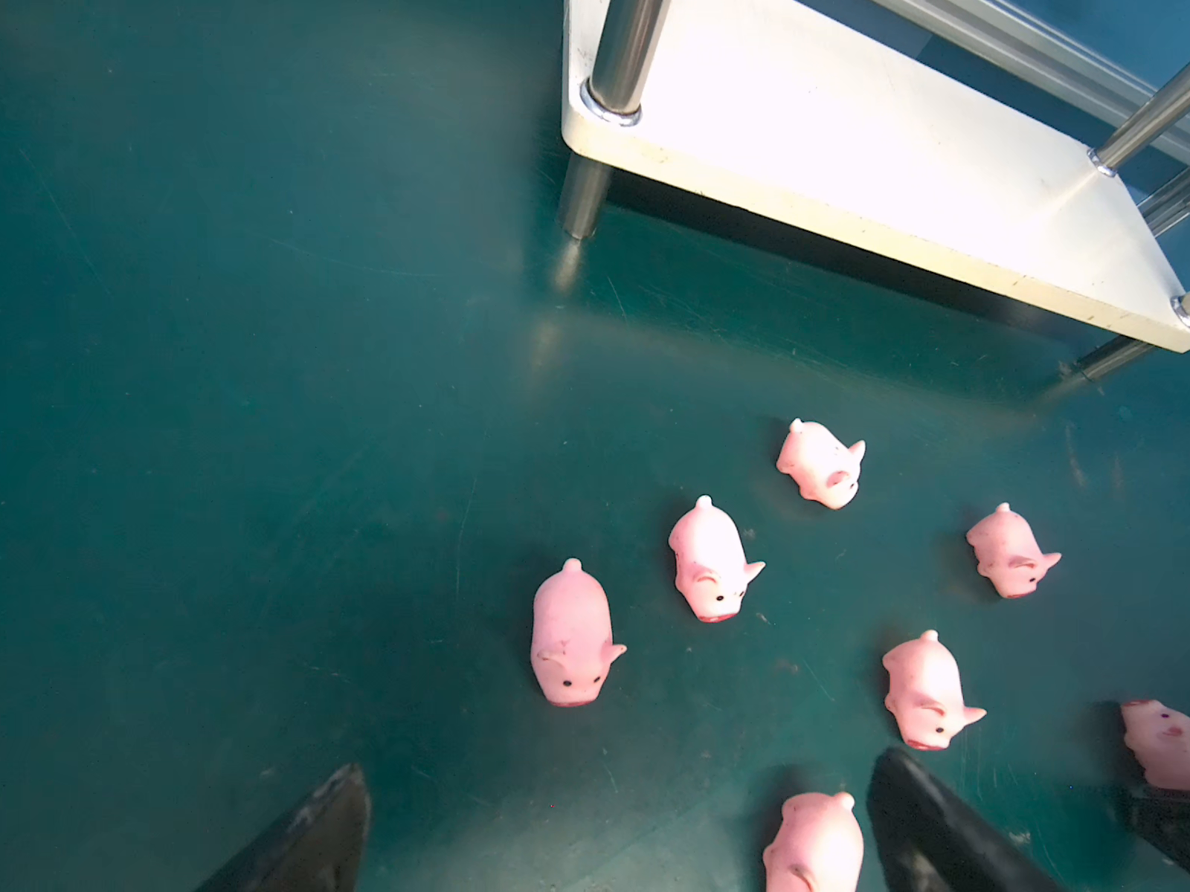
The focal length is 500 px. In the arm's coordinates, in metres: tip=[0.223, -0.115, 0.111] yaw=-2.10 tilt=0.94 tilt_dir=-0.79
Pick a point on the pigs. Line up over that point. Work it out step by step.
Pigs: at (571, 641)
Where the gripper would land: (513, 765)
Gap right in the image ≈ 0.014 m
Gap up in the image ≈ 0.037 m
Image right, in the arm's axes = (cos(yaw), sin(yaw)) = (cos(-2.10), sin(-2.10)) = (-0.505, -0.863)
Image up, in the arm's axes = (-sin(yaw), cos(yaw)) = (0.863, -0.505)
Move = gap right · image right + gap up · image up = 0.014 · (-0.505, -0.863) + 0.037 · (0.863, -0.505) = (0.025, -0.031) m
New position = tip + move = (0.223, -0.115) + (0.025, -0.031) = (0.248, -0.146) m
Distance to move = √(0.025² + (-0.031)²) = 0.040 m
Already lined up (within 0.02 m)? 0.040 ≥ 0.02, so no
